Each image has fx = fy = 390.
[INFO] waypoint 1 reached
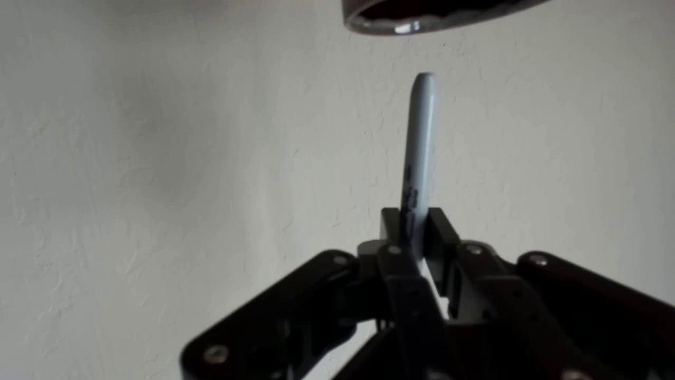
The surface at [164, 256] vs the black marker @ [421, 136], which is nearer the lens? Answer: the black marker @ [421, 136]
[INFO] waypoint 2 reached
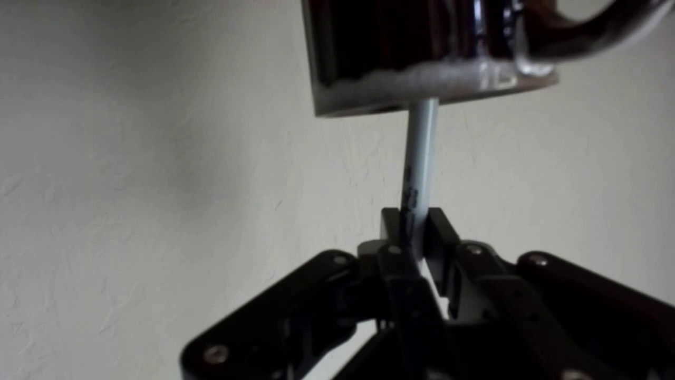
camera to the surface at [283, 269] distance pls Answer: approximately 11.1in
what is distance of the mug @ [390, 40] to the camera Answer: approximately 3.8in
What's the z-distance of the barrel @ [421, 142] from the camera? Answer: approximately 5.7in
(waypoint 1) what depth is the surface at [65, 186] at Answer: approximately 9.6in
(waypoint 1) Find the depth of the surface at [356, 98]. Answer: approximately 11.3in
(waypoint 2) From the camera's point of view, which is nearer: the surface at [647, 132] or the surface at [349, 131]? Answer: the surface at [349, 131]
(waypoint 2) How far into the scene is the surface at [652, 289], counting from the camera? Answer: approximately 15.4in
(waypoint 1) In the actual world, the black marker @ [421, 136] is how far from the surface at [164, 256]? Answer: approximately 8.0in
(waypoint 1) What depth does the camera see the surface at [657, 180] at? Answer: approximately 14.9in
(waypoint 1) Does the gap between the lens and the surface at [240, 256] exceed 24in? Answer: nope
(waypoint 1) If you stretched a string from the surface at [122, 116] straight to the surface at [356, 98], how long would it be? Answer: approximately 6.2in
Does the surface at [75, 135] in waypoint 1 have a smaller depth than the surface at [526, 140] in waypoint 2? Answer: yep
